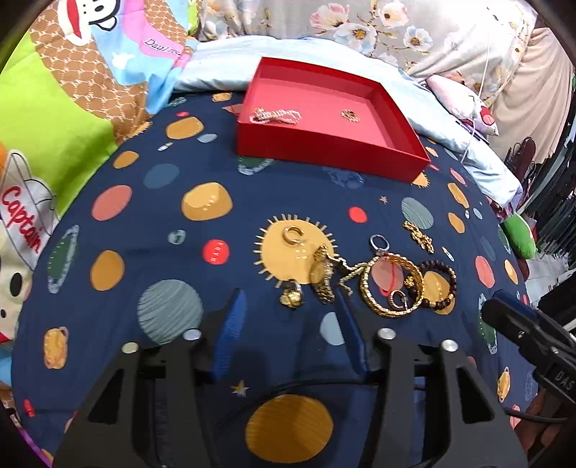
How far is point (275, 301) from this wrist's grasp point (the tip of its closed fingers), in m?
0.02

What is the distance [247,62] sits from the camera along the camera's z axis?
0.42m

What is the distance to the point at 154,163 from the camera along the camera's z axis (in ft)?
0.70

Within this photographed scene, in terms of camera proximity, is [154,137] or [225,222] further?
[154,137]

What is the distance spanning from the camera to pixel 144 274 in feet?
0.45

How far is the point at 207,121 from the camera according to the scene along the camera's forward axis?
0.927ft

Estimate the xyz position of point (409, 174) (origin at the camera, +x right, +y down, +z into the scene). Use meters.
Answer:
(0.160, -0.079, 0.256)

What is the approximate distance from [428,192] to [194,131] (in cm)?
33.8

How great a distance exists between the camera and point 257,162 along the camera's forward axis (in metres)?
0.23

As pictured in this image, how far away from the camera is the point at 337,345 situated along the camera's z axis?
0.445ft

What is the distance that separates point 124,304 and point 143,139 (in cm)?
23.7

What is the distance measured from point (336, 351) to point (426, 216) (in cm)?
19.7

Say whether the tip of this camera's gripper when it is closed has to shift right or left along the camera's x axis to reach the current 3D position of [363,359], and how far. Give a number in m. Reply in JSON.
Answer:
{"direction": "right", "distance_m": 0.026}

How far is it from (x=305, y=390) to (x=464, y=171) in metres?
0.54

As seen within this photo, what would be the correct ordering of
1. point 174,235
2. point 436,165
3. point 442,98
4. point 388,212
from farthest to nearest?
1. point 442,98
2. point 436,165
3. point 388,212
4. point 174,235

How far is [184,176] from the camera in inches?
8.10

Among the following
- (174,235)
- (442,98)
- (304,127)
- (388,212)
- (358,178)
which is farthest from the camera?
(442,98)

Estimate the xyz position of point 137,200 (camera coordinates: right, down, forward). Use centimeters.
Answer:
(-14.7, -3.3, 17.8)

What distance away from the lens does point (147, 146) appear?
0.761ft

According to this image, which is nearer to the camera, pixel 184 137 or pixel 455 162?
pixel 184 137

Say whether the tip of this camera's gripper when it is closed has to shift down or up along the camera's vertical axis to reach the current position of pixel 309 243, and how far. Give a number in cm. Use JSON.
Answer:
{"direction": "up", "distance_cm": 2.7}

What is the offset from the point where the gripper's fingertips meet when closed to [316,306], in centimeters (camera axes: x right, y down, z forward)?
(2.0, 1.6, 2.1)

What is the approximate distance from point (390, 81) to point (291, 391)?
103.3cm

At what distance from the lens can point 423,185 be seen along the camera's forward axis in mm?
278

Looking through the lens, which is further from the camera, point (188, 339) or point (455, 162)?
point (455, 162)

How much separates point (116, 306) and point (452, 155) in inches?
26.43

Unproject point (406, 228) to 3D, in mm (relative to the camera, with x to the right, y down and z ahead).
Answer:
(127, -6, 216)
